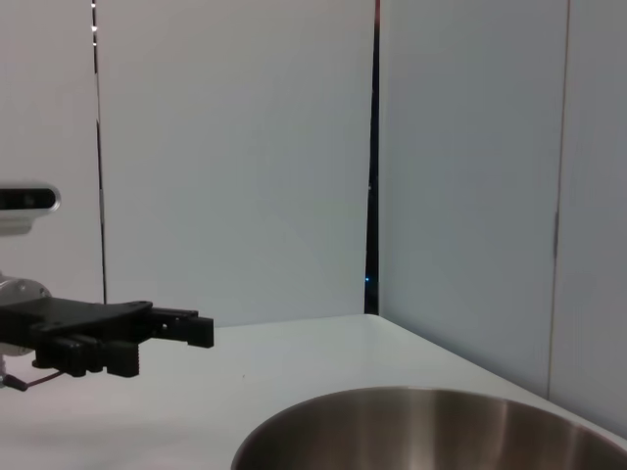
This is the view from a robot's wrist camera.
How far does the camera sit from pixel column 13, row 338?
37.4 centimetres, roughly.
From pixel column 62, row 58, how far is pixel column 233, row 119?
23.1 centimetres
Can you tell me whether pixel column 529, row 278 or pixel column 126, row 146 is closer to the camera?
Looks like pixel column 529, row 278.
